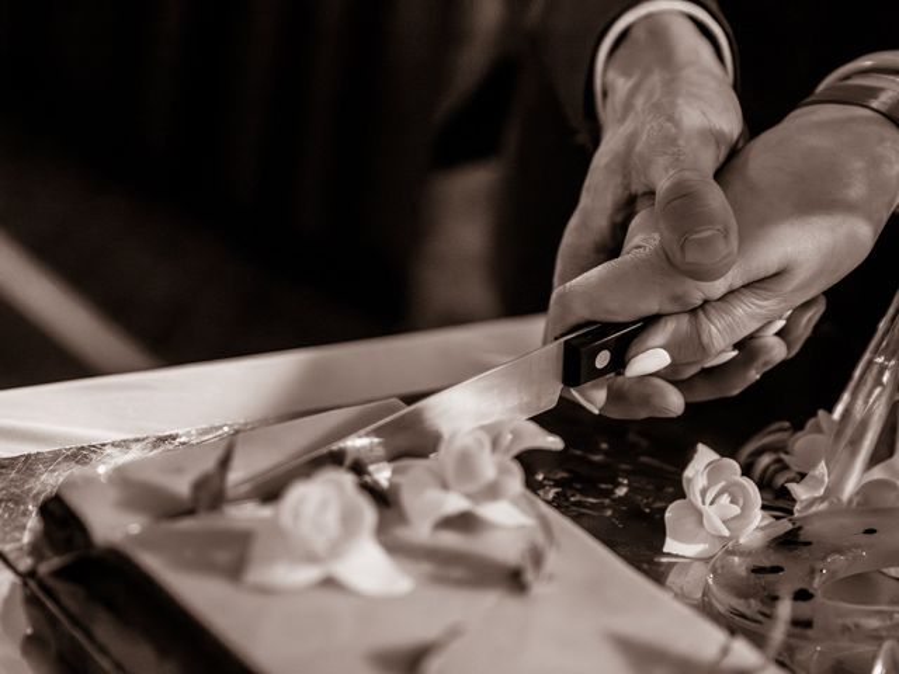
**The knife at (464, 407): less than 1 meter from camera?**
Yes.

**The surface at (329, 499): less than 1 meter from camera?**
Yes.

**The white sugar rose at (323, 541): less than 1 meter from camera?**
Yes.

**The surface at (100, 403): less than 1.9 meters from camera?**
Yes.

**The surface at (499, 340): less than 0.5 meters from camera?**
No.

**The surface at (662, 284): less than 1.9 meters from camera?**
Yes.

